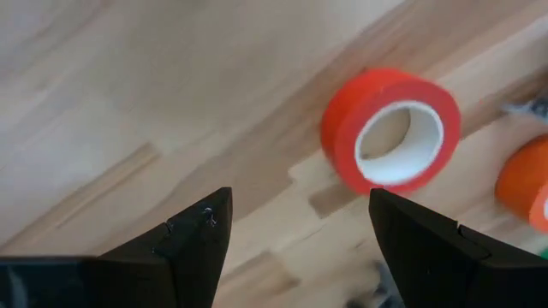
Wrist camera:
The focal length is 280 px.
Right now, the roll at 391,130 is 8.8 cm from the gripper tips.
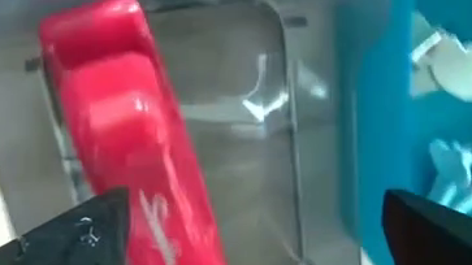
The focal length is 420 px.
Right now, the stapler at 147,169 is 3.6 cm from the gripper tips.
